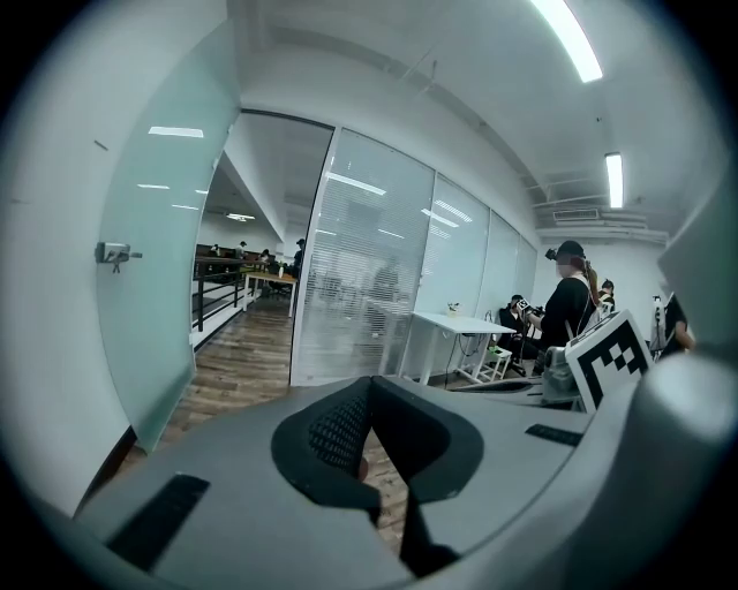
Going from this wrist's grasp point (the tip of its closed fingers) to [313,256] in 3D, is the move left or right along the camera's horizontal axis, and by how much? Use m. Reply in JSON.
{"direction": "left", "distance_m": 0.521}

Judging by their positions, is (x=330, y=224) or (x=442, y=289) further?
(x=442, y=289)

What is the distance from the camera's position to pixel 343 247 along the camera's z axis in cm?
155.3

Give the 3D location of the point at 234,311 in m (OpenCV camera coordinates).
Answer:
(-2.779, 0.385, 2.987)

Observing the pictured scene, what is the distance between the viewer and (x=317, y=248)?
57.57 inches

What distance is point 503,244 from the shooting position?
2714 millimetres

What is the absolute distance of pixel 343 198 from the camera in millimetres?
1496

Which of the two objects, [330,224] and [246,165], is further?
[246,165]

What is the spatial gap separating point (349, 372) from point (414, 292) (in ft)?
3.71

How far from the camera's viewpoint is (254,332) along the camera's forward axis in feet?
8.26

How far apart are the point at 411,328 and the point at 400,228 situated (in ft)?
3.68

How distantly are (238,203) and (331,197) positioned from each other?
150.58 inches

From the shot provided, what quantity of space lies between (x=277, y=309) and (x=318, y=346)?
11.121ft

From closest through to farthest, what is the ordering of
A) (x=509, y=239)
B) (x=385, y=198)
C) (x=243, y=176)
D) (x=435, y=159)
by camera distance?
(x=385, y=198)
(x=435, y=159)
(x=243, y=176)
(x=509, y=239)

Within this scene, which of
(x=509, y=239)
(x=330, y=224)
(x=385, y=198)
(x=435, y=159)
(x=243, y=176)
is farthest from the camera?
(x=509, y=239)

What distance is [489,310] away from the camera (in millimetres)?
2687

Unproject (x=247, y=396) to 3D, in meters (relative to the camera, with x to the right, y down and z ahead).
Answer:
(-1.057, 0.886, 1.161)

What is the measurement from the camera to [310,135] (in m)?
2.49

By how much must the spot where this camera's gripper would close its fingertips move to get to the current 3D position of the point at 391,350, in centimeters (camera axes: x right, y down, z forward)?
(21.0, 60.6, 179.7)

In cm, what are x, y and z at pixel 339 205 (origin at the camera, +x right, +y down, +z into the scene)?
(-29.9, -80.1, 149.1)

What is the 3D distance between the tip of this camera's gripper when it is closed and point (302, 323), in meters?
1.52

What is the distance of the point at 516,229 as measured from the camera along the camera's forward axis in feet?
9.62

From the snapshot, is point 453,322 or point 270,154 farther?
point 270,154

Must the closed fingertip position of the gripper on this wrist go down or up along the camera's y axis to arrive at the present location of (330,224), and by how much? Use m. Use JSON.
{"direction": "up", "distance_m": 0.669}

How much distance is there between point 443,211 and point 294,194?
12.273 feet

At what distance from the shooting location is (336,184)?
57.10 inches

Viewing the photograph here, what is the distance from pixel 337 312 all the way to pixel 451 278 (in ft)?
5.02
